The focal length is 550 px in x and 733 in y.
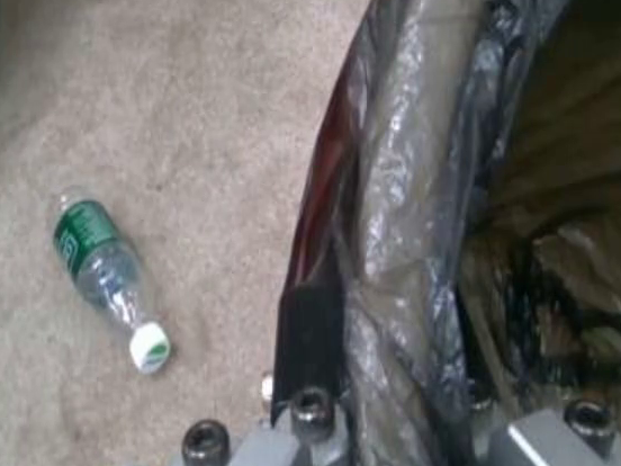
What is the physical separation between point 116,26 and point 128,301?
410 mm

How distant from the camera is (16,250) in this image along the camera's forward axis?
0.640 m

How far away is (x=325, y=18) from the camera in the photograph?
2.467 ft

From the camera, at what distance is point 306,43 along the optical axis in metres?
0.732

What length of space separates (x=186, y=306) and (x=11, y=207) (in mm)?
270

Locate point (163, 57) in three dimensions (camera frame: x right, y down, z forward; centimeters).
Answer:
(-20.2, -18.1, 76.7)

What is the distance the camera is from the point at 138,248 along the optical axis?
2.015 feet

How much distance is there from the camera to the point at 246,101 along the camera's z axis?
69.7cm

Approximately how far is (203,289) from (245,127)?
0.574 ft

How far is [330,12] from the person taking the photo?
0.756 meters

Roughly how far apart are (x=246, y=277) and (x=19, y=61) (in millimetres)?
487

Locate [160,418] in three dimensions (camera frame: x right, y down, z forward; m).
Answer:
(-0.141, 0.131, 0.518)

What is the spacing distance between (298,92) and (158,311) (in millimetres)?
266

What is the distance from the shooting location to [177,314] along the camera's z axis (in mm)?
567

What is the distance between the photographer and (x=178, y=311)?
1.864 ft

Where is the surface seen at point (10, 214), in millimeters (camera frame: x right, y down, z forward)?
(-362, -17, 668)

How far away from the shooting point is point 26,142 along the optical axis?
28.59 inches
